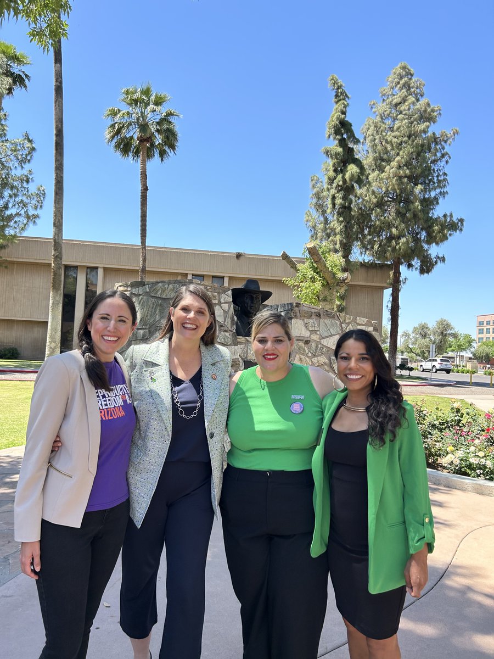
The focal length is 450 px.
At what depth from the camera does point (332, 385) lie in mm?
2389

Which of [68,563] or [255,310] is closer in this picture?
[68,563]

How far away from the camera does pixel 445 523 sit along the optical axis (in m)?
4.36

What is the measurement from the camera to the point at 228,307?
9516mm

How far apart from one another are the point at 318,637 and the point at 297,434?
93 cm

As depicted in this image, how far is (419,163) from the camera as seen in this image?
28.0 m

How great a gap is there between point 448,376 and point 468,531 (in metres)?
41.2

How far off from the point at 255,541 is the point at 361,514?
0.53 metres

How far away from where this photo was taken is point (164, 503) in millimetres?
2168

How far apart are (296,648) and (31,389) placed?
13.6 meters

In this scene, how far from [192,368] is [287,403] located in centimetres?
55

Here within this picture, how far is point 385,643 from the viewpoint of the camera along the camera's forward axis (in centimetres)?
190

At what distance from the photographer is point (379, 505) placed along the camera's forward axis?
189 centimetres

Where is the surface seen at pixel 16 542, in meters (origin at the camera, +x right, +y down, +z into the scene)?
(-1.95, 1.80, 3.77)

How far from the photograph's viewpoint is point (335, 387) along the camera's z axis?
2457 mm

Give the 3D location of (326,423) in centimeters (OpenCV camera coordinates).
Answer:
(37, 44, 208)

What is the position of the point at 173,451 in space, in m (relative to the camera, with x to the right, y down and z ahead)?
(-0.36, 0.60, 2.19)

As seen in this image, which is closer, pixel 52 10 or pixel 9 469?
pixel 52 10

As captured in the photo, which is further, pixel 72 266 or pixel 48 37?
pixel 72 266

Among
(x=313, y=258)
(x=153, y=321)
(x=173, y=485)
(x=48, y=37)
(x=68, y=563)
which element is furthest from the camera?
(x=313, y=258)

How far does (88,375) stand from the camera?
195cm

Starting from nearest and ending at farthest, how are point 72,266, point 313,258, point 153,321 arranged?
point 153,321 < point 313,258 < point 72,266

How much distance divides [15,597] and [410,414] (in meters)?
2.80
